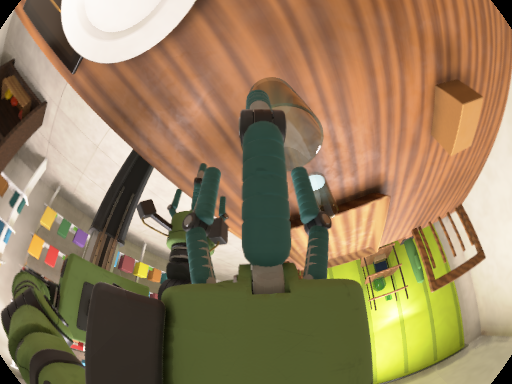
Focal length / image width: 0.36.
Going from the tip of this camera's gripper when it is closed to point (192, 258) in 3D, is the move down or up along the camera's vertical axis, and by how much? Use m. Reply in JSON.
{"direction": "down", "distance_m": 0.061}

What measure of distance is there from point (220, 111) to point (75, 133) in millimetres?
1767

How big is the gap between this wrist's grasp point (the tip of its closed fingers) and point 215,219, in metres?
0.185

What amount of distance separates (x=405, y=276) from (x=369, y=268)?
2.675 ft

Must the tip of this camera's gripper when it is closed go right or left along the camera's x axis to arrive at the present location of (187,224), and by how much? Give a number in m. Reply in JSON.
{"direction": "left", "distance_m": 0.045}

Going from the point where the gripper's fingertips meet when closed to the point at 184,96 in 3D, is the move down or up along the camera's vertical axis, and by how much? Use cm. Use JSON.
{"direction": "up", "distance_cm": 14.4}

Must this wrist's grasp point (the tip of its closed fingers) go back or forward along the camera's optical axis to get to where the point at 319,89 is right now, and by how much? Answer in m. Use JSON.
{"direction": "forward", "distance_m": 0.141}

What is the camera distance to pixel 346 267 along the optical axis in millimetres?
3236

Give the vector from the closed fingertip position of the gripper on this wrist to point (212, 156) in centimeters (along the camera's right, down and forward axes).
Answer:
(-9.5, -5.3, 25.4)

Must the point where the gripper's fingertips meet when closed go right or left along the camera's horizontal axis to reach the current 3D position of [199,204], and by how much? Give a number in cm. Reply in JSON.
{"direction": "left", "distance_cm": 3.9}

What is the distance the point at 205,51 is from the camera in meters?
0.217

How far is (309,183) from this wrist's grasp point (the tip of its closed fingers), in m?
0.044

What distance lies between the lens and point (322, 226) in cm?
11.3

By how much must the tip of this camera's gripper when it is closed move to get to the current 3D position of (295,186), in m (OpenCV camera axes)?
(0.030, 0.019, 0.010)

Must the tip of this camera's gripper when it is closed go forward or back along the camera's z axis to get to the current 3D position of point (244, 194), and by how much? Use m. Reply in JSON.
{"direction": "back", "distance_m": 0.078}

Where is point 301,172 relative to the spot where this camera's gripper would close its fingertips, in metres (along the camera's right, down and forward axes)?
(0.035, 0.008, 0.012)

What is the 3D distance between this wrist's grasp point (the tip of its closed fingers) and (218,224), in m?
0.179

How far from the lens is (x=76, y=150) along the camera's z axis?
115.1 cm

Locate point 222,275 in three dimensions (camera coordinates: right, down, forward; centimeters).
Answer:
(-81.3, 202.5, 407.2)

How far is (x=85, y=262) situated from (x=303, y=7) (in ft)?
2.268
